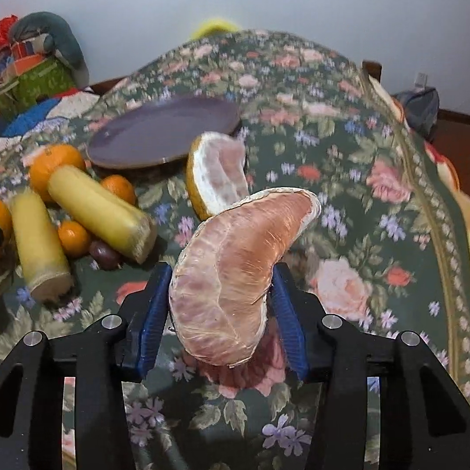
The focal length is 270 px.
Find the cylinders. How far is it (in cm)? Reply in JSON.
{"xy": [103, 213], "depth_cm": 18.2}
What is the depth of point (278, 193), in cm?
14.1
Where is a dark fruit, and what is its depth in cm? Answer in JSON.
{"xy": [103, 254], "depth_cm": 18.6}
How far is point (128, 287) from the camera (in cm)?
17.5
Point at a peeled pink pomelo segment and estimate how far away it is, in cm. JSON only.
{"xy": [240, 269], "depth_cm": 10.2}
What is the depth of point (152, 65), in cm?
63.8
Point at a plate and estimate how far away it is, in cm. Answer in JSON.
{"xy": [161, 131], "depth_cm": 33.9}
